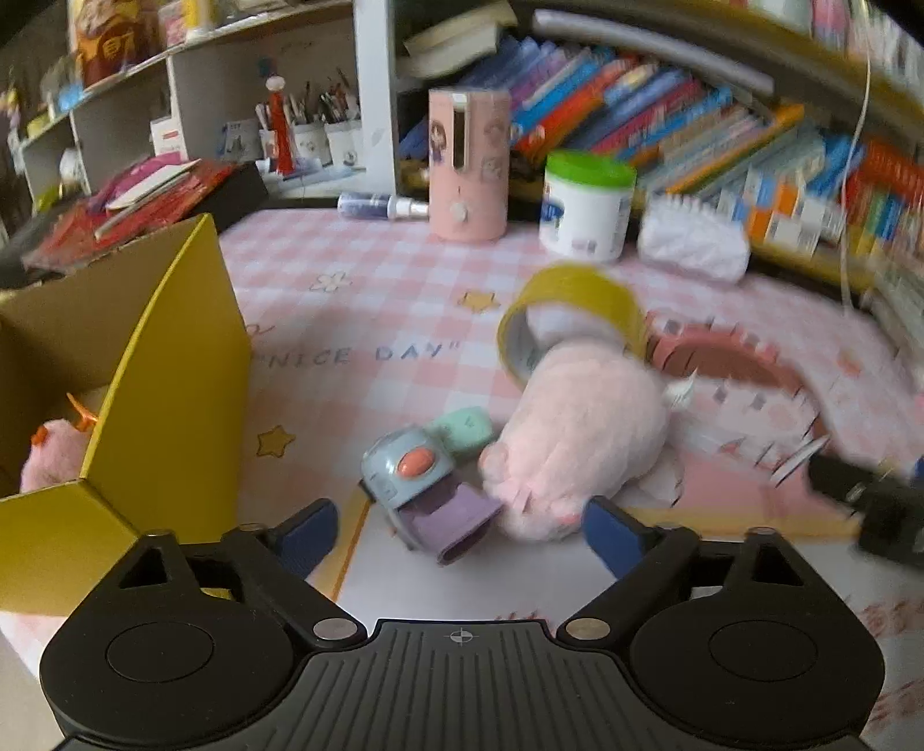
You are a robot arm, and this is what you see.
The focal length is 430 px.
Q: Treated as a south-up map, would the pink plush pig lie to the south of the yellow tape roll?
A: no
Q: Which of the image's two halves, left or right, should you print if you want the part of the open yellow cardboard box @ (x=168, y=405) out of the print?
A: right
